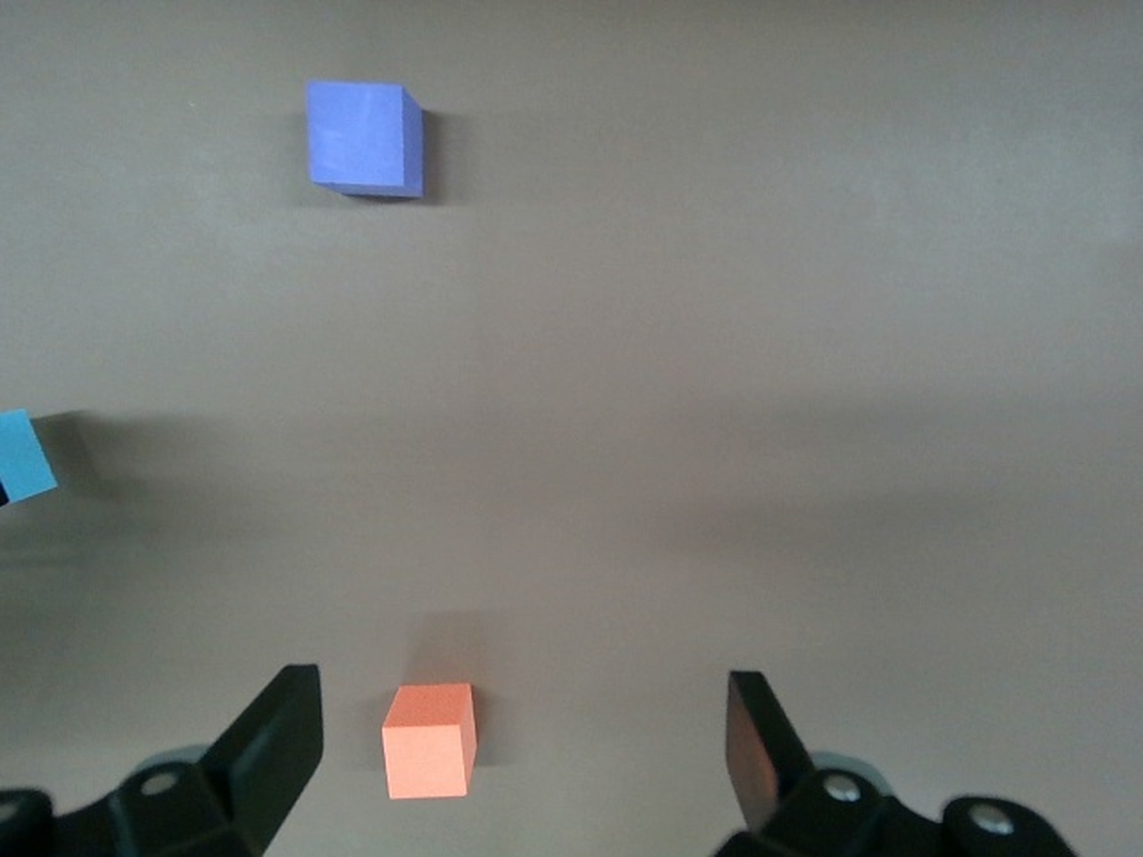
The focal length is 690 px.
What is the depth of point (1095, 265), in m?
0.514
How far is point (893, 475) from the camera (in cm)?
54.6
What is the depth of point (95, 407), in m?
0.521
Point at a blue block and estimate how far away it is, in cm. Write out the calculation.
Position in the image: (367, 125)
Edge pixels: (309, 139), (422, 139)
Size in pixels = 422 - 309 = 113 px
Physical size: about 7.1 cm
Depth = focal length * physical size / size in pixels = 690 * 7.1 / 113 = 43.4 cm
